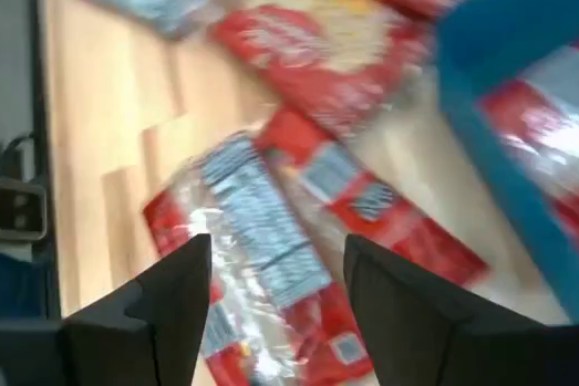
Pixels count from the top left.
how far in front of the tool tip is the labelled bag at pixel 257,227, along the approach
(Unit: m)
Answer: 0.142 metres
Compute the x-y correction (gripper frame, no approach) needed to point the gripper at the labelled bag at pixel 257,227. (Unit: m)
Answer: left: 0.001 metres; down: 0.064 metres
